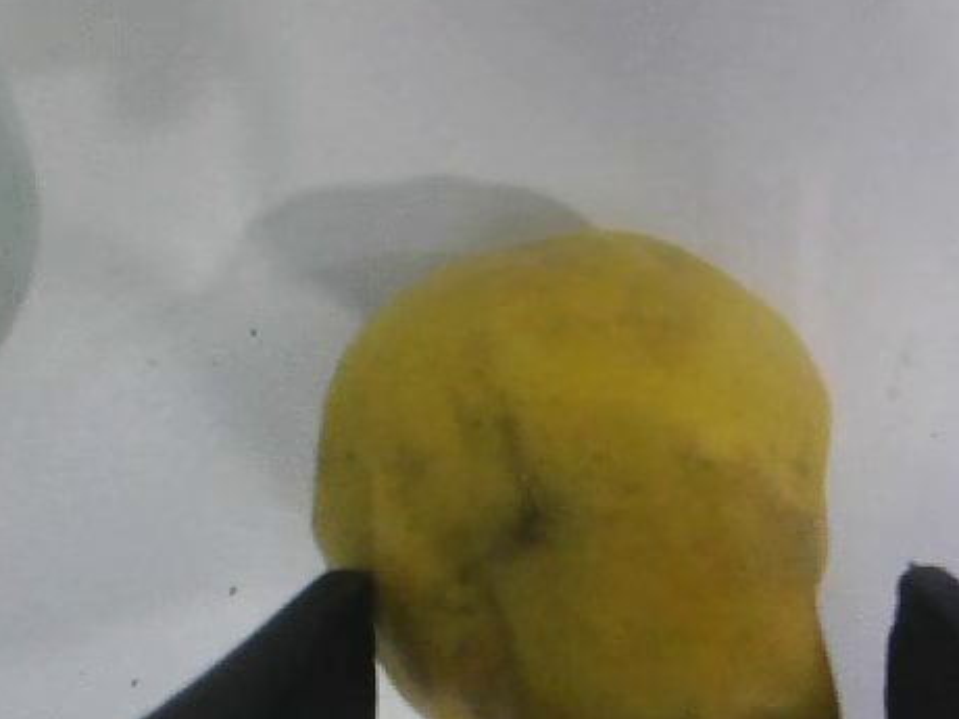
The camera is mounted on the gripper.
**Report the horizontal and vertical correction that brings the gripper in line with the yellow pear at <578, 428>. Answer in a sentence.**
The planar move that aligns the end effector with the yellow pear at <578, 428> is 0.6 centimeters to the left and 3.0 centimeters up.

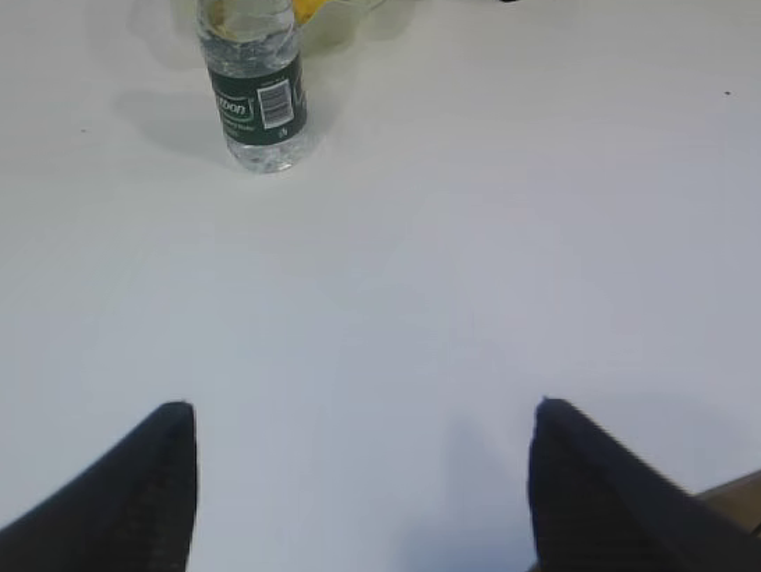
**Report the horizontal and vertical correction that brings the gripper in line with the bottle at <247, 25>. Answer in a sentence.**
The planar move that aligns the end effector with the bottle at <247, 25> is 6.2 centimeters to the left and 6.2 centimeters up.

